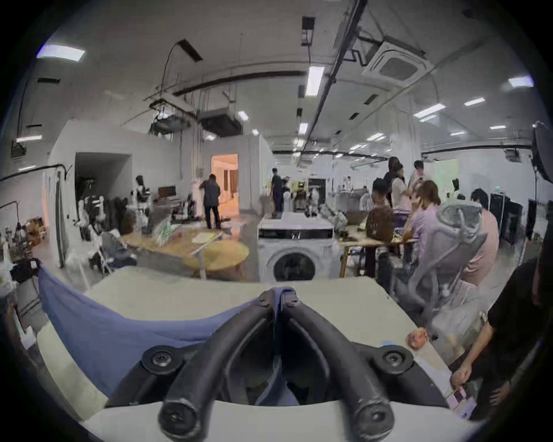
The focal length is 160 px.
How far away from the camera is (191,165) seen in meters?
5.14

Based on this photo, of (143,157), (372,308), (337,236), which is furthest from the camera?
(143,157)

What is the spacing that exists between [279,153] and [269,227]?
6.92m

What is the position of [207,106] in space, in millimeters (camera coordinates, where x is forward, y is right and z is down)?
(4791, -2591, -4285)

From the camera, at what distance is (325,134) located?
718.2 centimetres

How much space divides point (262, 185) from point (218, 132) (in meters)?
2.61

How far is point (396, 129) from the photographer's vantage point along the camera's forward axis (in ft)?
14.21

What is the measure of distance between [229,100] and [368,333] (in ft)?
26.70

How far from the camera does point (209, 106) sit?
4.97 meters

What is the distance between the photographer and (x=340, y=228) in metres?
1.35

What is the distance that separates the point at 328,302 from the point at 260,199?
5.49 m

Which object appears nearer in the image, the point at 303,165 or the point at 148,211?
the point at 148,211

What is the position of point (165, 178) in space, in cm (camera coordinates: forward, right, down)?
(455.9, -373.8, -143.9)

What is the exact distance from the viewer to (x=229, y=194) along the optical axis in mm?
5999

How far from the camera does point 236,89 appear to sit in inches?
193.62

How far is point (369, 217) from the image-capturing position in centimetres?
117.6

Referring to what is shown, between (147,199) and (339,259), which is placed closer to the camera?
(339,259)

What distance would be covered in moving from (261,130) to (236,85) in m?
2.64

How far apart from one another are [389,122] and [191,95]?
7467mm

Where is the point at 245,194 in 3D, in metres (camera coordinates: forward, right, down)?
(5.964, -1.153, -1.005)

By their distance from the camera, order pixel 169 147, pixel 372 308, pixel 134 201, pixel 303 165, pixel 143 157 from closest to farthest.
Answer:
pixel 372 308
pixel 134 201
pixel 143 157
pixel 169 147
pixel 303 165

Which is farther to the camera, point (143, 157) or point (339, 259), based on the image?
point (143, 157)

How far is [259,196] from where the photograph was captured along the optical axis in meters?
6.00
